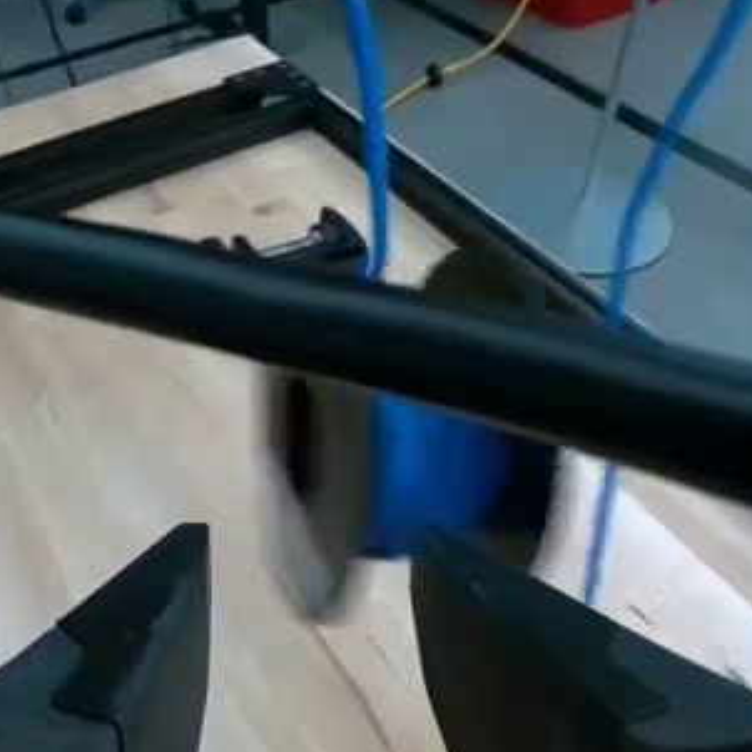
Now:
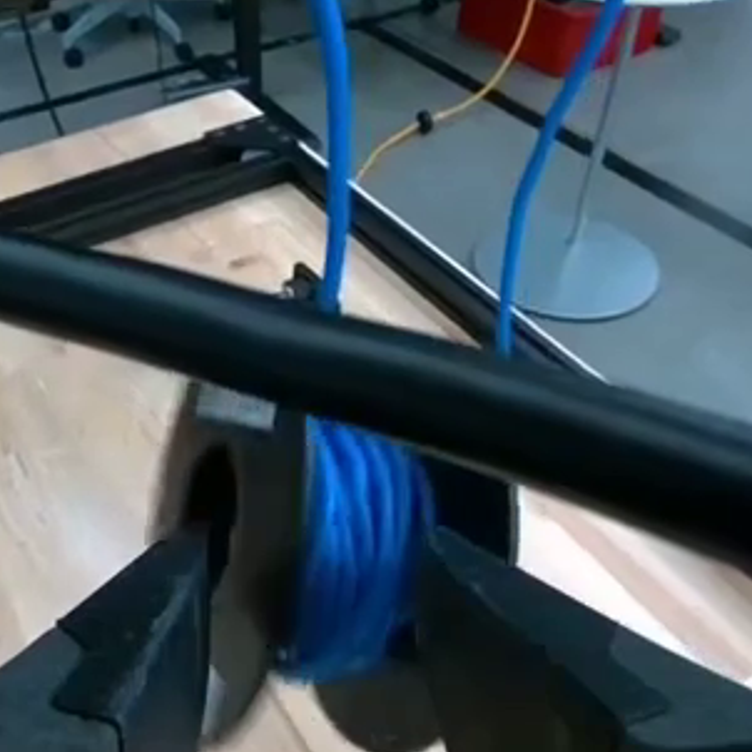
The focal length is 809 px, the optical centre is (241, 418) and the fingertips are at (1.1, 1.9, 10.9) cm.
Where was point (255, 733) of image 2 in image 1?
[300, 662]
